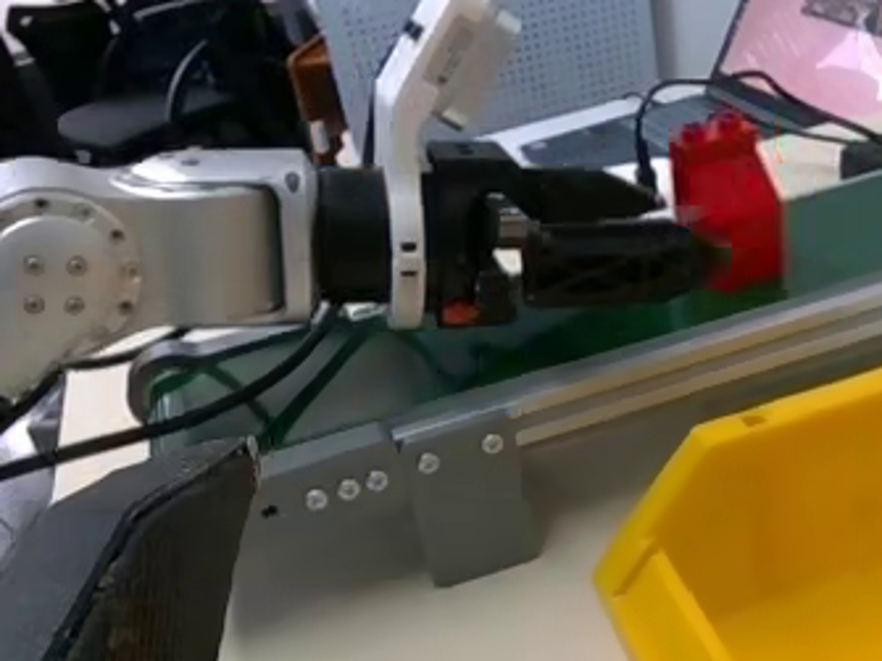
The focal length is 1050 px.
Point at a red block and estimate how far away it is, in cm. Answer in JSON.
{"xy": [722, 188], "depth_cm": 39.7}
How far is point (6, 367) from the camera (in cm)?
33.3
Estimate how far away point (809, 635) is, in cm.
34.3
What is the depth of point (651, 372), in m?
0.383
